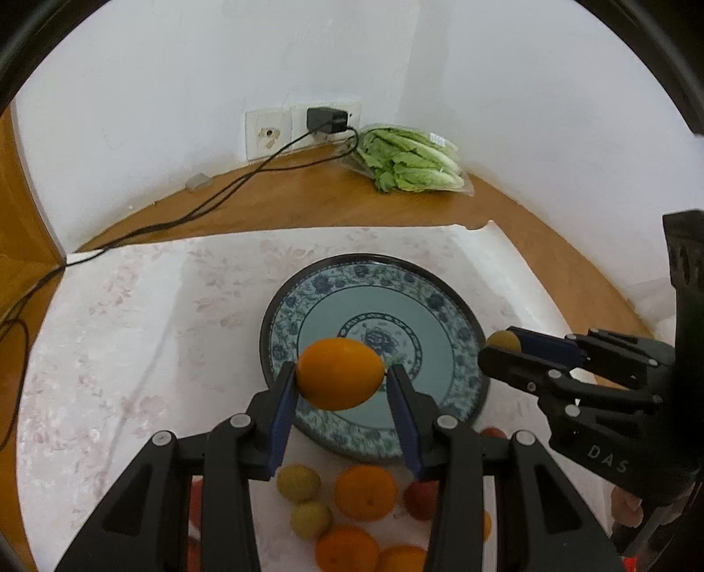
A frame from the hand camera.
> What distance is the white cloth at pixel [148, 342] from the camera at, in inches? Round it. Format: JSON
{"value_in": 7}
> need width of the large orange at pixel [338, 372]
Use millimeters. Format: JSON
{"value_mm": 37}
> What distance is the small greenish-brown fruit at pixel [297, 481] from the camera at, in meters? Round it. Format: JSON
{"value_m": 0.12}
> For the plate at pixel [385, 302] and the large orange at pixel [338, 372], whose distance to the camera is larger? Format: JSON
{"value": "plate"}
